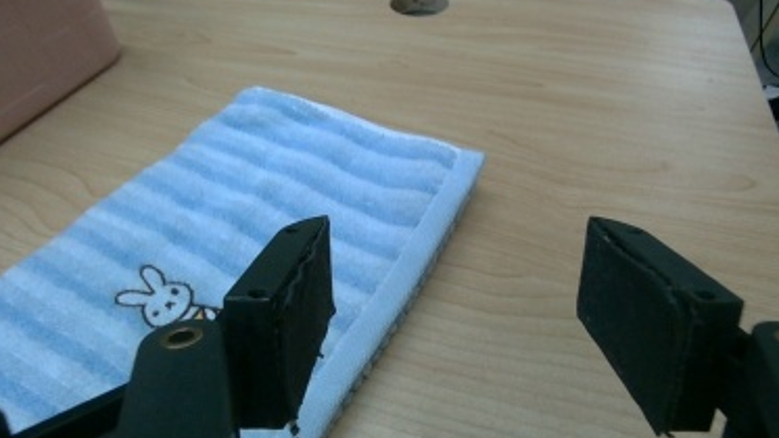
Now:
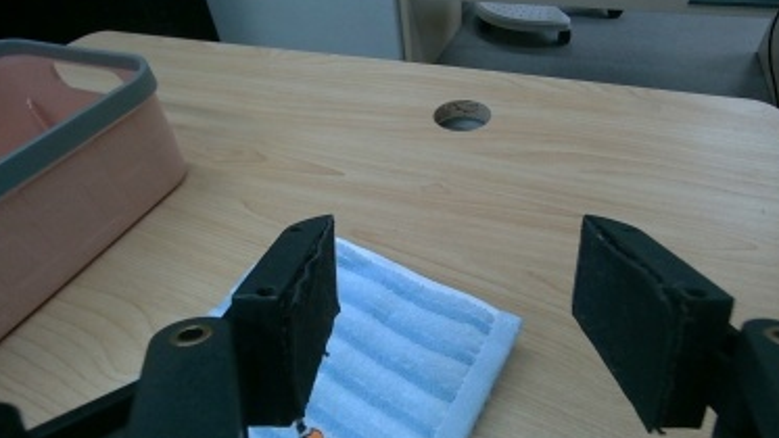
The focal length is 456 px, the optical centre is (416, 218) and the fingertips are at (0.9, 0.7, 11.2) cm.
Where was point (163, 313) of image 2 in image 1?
[103, 178]
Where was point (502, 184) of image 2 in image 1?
[461, 60]
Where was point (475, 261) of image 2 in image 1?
[435, 123]
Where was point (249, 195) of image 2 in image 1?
[193, 72]
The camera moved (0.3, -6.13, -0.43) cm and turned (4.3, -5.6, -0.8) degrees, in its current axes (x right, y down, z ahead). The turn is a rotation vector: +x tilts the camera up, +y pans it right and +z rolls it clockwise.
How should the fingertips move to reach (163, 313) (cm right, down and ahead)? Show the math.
In image 1: (103, 178)
Lens distortion: small
Without the rotation = (103, 178) rotated by (-4.3, 5.6, 0.8) degrees = (166, 210)
Shift in y = 210 − 313 = -103 px
Pixels from centre = 210 − 218 = -8 px
Depth = (focal length × move down − pixels from centre × move ahead) ÷ shift = (456 × (-6.13) − (-8) × (-0.43)) ÷ (-103) = (-2795.28 − 3.44) ÷ (-103) = -2798.72 ÷ (-103) = 27.2 cm
Right of the camera ≈ -15.2 cm
Down from the camera ≈ 5.8 cm
Offset = (right, down, depth) − fingertips = (-15.2, 5.8, 27.2) − (0.9, 0.7, 11.2) = (-16.1, 5.1, 16.0) cm
Would closing now pinch that exact spot? no
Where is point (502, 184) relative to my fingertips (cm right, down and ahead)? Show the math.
In image 1: (461, 60)
Lens distortion: small
Without the rotation = (461, 60) rotated by (-4.3, 5.6, 0.8) degrees = (507, 96)
Shift in y = 96 − 184 = -88 px
Pixels from centre = 96 − 218 = -122 px
Depth = (focal length × move down − pixels from centre × move ahead) ÷ shift = (456 × (-6.13) − (-122) × (-0.43)) ÷ (-88) = (-2795.28 − 52.46) ÷ (-88) = -2847.74 ÷ (-88) = 32.4 cm
Right of the camera = (x − centre x) × depth ÷ focal length = (502 − 416) × 32.4 ÷ 456 = 6.1 cm
Down from the camera = (y − centre y) × depth ÷ focal length = (184 − 218) × 32.4 ÷ 456 = -2.4 cm
Offset = (right, down, depth) − fingertips = (6.1, -2.4, 32.4) − (0.9, 0.7, 11.2) = (5.2, -3.1, 21.2) cm
Would closing now pinch that exact spot? no
